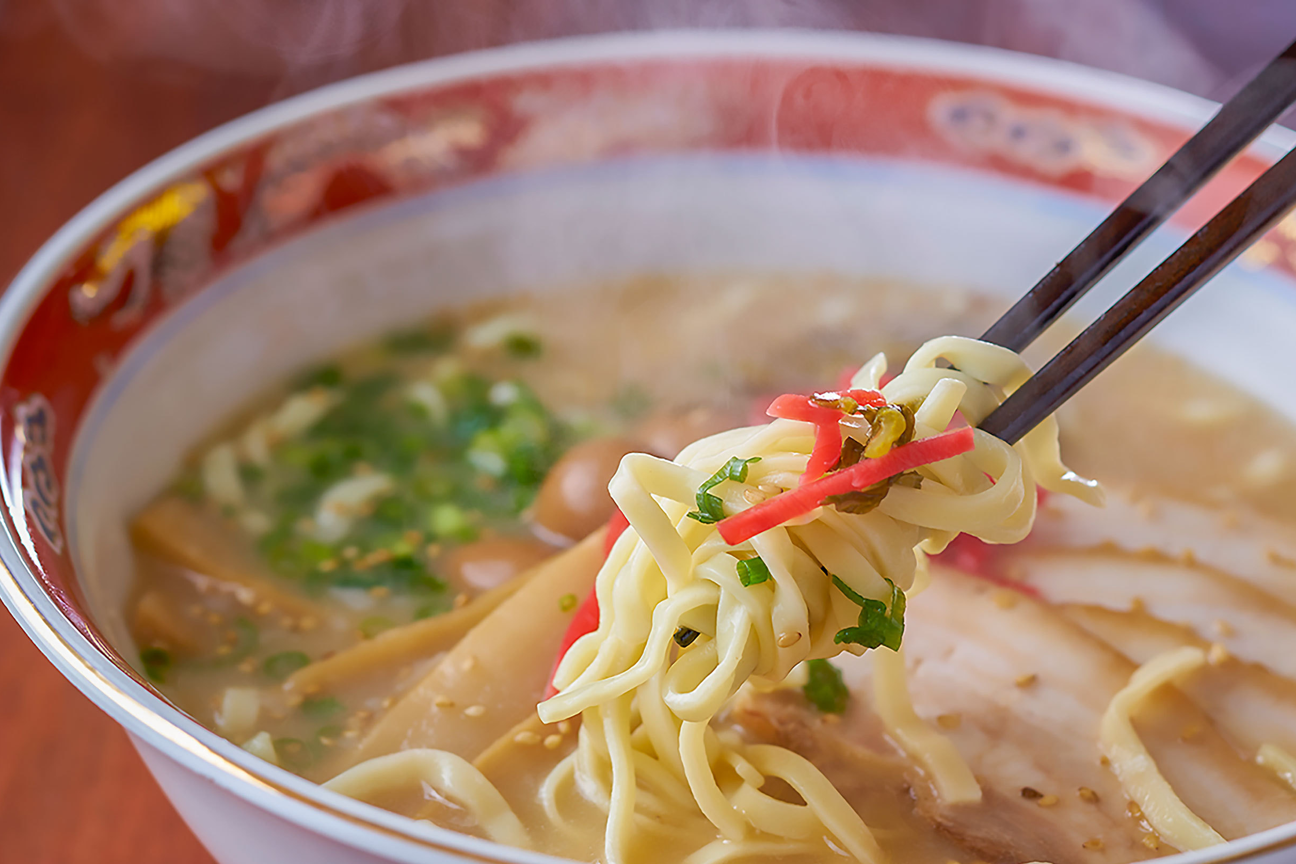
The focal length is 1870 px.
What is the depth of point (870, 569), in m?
0.22
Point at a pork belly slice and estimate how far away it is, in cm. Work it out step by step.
Pixel: (1048, 730)
Endpoints: (840, 657), (1278, 823)
Span in the image = sqrt((1278 - 840)^2 + (823 - 657)^2) = 468 px
Physical span: about 6.3 cm
Depth = focal length * physical span / span in the image = 1870 * 6.3 / 468 = 25.2 cm
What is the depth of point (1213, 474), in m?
0.31
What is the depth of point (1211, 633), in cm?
26.6
